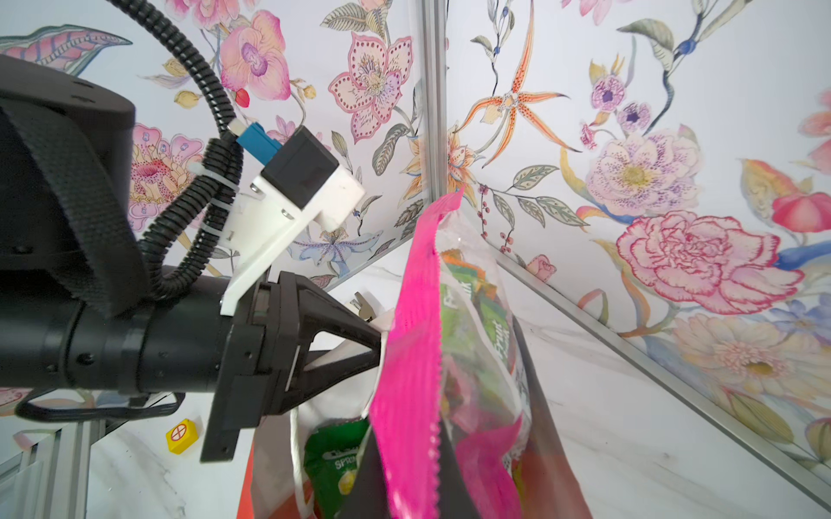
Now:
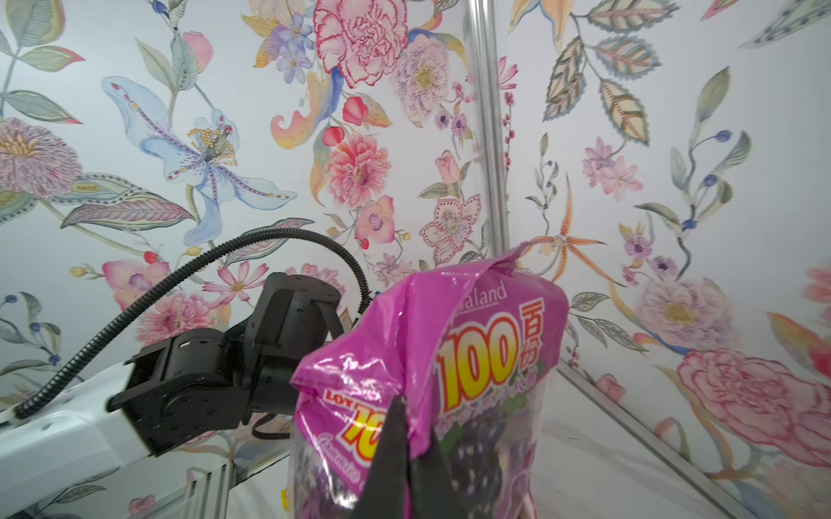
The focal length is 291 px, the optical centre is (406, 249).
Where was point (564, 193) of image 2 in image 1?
[524, 25]
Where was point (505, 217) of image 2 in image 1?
[443, 76]
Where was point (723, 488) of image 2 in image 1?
[632, 343]
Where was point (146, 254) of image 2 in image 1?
out of view
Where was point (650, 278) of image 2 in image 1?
[613, 136]
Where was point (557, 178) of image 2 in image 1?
[517, 2]
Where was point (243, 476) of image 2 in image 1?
[114, 424]
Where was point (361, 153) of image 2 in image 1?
out of view
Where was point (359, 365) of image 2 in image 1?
moved
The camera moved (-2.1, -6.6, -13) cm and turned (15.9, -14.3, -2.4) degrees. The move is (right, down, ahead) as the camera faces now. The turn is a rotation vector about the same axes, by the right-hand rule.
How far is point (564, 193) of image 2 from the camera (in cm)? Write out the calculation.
Same point in image 1: (524, 25)
Lens distortion: small, but non-square pixels can throw off triangulation
Depth ≈ 52.2 cm
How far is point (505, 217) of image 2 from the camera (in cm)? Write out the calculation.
Same point in image 1: (443, 76)
Lens distortion: small, but non-square pixels can throw off triangulation
Depth ≈ 67.9 cm
